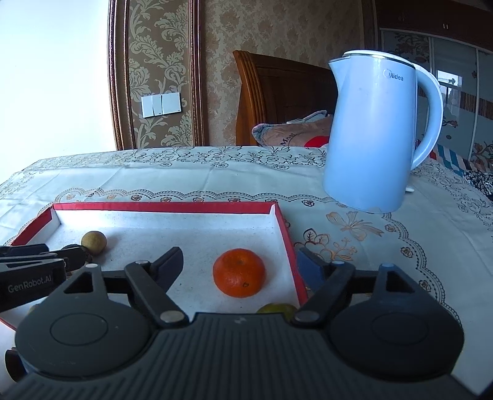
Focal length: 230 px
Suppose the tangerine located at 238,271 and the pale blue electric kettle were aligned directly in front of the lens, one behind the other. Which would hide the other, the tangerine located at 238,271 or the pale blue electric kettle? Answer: the tangerine
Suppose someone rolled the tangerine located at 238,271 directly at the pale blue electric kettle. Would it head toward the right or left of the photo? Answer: right
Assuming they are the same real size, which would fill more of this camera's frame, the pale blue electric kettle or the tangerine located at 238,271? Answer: the tangerine
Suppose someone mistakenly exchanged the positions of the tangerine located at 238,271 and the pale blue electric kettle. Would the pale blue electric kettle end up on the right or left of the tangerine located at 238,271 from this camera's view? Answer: left
